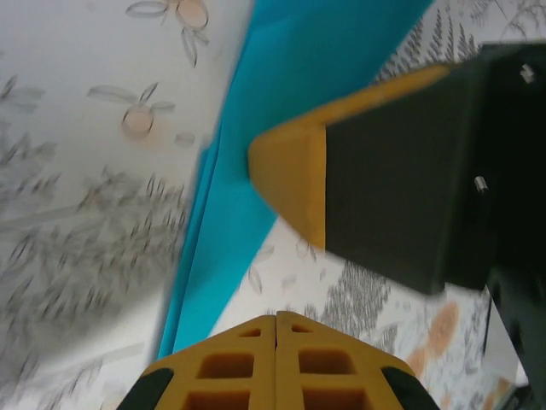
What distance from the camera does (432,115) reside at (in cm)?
7.0

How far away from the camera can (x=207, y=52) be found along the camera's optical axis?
4.10 inches

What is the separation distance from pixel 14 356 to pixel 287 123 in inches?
4.05

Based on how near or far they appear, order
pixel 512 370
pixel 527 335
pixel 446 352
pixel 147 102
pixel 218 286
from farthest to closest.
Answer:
pixel 512 370 → pixel 446 352 → pixel 218 286 → pixel 147 102 → pixel 527 335

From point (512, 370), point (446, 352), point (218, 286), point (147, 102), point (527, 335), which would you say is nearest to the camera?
point (527, 335)

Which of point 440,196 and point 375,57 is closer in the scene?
point 440,196

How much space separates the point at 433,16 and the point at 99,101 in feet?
0.563

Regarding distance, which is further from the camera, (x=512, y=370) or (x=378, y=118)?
(x=512, y=370)

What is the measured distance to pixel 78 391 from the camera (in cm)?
9.6

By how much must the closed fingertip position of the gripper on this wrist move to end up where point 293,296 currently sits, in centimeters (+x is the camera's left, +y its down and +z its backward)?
(-0.8, 0.4, -4.8)

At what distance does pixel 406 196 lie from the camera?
79mm

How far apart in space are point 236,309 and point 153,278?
0.036 m

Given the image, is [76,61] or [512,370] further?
[512,370]

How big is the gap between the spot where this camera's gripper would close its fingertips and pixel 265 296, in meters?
0.039

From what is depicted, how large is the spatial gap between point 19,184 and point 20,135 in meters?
0.012

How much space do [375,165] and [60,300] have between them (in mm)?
89

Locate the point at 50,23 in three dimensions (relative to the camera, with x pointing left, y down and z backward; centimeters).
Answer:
(5.3, -4.4, -8.0)

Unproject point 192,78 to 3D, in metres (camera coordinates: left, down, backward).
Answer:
(0.024, -0.039, -0.103)

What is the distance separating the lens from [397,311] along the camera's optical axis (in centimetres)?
19.3

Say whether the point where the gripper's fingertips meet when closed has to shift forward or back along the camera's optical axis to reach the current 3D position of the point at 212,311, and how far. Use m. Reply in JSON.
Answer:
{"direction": "forward", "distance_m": 0.025}

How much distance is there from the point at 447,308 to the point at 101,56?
9.81 inches

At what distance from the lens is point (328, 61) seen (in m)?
0.132

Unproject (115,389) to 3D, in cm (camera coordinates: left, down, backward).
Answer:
(4.7, 5.6, -10.2)

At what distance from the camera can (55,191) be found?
0.281 ft

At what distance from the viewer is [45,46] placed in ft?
0.263

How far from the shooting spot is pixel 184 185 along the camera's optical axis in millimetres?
106

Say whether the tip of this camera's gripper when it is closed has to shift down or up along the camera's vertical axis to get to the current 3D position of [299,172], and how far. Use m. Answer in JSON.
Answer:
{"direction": "up", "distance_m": 0.043}
